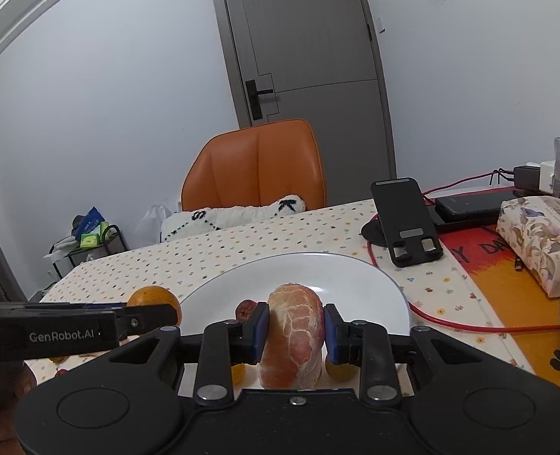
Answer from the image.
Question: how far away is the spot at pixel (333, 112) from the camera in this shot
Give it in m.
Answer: The spot at pixel (333, 112) sits 1.601m from the camera.

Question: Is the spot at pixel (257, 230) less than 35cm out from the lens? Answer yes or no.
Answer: No

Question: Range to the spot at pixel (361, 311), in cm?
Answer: The spot at pixel (361, 311) appears at a camera distance of 23.6cm.

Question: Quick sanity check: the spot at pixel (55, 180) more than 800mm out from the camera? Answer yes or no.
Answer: Yes

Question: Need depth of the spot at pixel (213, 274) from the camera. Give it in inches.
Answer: Relative to the camera, the spot at pixel (213, 274) sits at a depth of 15.3in.

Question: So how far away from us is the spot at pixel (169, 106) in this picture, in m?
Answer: The distance between the lens and the spot at pixel (169, 106) is 1.571m.

